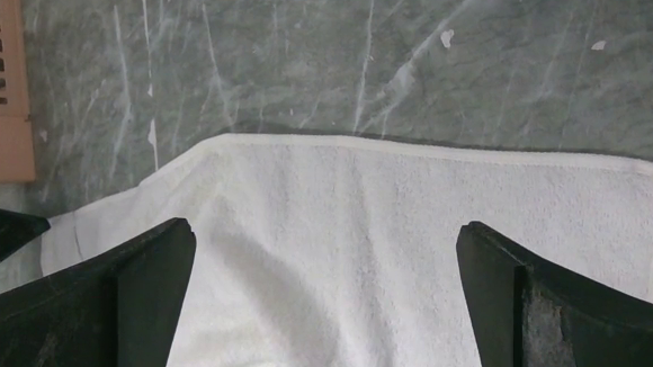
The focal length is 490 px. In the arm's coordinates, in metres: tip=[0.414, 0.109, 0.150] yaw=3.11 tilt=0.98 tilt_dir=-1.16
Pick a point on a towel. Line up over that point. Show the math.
Towel: at (322, 352)
Spot straight below the gripper: (472, 198)
Gap right in the image ≈ -0.103 m
Gap up in the image ≈ -0.108 m
Image right, in the arm's axes = (cos(yaw), sin(yaw)) = (cos(3.11), sin(3.11)) = (-1.000, 0.032)
Image up, in the arm's axes = (-sin(yaw), cos(yaw)) = (-0.032, -1.000)
Move = gap right × image right + gap up × image up = -0.103 × (-1.000, 0.032) + (-0.108) × (-0.032, -1.000) = (0.106, 0.105) m
New position = tip + move = (0.414, 0.109) + (0.106, 0.105) = (0.520, 0.214) m
Distance to move = √(0.106² + 0.105²) = 0.149 m
Already lined up (within 0.02 m)? 0.149 ≥ 0.02, so no
